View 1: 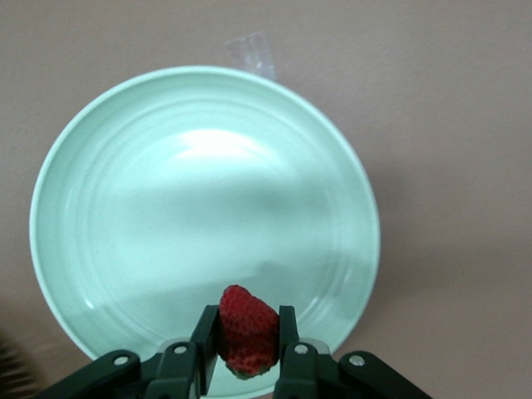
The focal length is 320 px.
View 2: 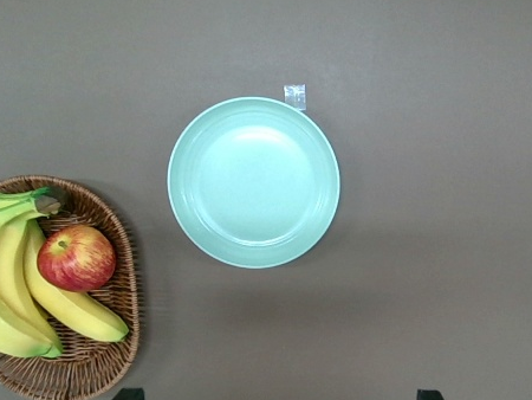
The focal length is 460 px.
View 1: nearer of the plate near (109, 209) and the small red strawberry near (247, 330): small red strawberry
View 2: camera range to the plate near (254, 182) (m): 0.555
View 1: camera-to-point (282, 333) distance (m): 0.133
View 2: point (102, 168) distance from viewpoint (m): 0.574
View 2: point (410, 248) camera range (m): 0.556
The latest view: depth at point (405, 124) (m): 0.541
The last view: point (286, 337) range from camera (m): 0.581
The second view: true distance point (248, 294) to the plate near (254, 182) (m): 0.141
